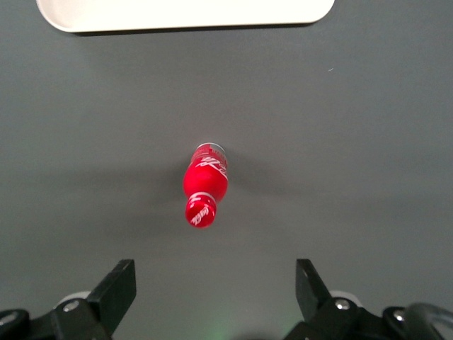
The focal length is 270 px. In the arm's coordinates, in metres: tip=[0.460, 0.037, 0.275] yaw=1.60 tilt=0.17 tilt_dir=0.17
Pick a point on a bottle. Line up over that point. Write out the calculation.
Bottle: at (205, 183)
Where the gripper would land: (217, 176)
Offset right in the picture ≈ -0.013 m
Offset up in the picture ≈ -0.002 m
Picture right, in the arm's axes = (cos(yaw), sin(yaw)) = (cos(1.60), sin(1.60)) = (-0.029, 1.000)
Picture up, in the arm's axes = (-sin(yaw), cos(yaw)) = (-1.000, -0.029)
Move = offset right × picture right + offset up × picture up = -0.013 × (-0.029, 1.000) + (-0.002) × (-1.000, -0.029) = (0.002, -0.013) m
New position = tip + move = (0.460, 0.037) + (0.002, -0.013) = (0.462, 0.024) m
Length of the move = √(0.002² + (-0.013)²) = 0.013 m
Lined up already (within 0.02 m)? 0.013 < 0.02, so yes
